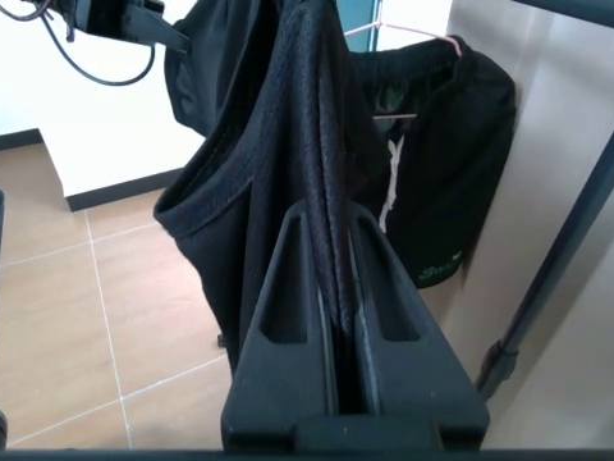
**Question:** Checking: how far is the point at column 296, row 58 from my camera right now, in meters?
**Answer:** 0.121m

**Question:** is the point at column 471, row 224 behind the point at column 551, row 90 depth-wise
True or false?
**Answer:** True

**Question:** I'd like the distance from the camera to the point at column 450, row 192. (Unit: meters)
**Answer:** 0.666m

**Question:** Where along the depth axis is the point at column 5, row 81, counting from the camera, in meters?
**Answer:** 1.914m

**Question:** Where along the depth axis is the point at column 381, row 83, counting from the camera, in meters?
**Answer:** 0.580m

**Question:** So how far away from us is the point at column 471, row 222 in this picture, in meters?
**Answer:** 0.721m

